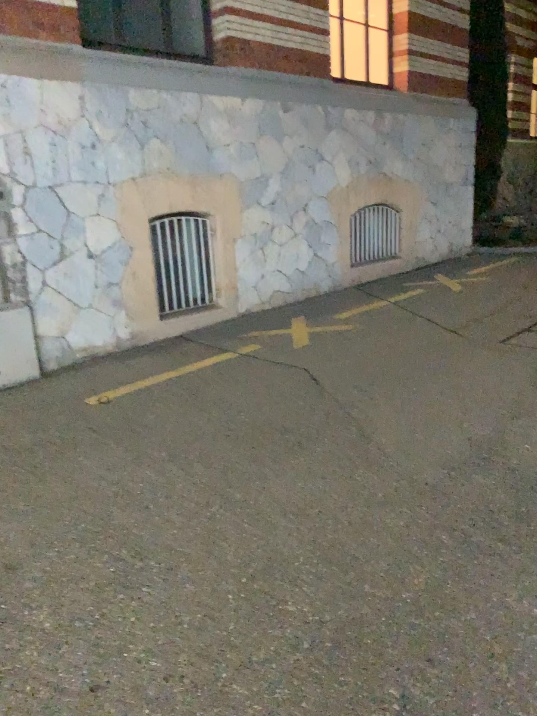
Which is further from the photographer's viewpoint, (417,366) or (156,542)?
(417,366)

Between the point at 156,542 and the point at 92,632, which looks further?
the point at 156,542

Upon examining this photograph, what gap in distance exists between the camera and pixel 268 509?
9.44 feet

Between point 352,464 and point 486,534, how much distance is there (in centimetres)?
87

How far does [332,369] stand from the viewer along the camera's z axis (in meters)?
4.79

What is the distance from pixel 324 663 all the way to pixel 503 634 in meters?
0.62

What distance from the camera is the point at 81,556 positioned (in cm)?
260

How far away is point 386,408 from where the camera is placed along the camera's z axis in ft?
13.1

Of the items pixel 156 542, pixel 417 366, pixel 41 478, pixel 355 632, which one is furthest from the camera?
pixel 417 366

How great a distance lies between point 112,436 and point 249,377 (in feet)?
4.27

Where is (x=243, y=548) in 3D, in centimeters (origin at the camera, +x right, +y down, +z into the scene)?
(-10, 86, 259)

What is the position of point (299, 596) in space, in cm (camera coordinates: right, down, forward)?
(12, 94, 227)

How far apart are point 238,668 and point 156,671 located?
270mm

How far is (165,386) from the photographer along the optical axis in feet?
15.5

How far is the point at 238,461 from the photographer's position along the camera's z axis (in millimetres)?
3373

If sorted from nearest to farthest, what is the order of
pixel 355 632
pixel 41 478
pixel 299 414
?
pixel 355 632 → pixel 41 478 → pixel 299 414

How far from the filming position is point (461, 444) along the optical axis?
11.2ft

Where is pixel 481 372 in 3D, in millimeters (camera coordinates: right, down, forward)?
(1614, 165, 4480)

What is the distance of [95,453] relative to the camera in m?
3.61

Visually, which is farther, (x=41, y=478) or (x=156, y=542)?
(x=41, y=478)

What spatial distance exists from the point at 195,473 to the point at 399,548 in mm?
1231

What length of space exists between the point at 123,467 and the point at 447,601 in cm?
194

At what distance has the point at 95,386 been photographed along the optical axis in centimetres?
495
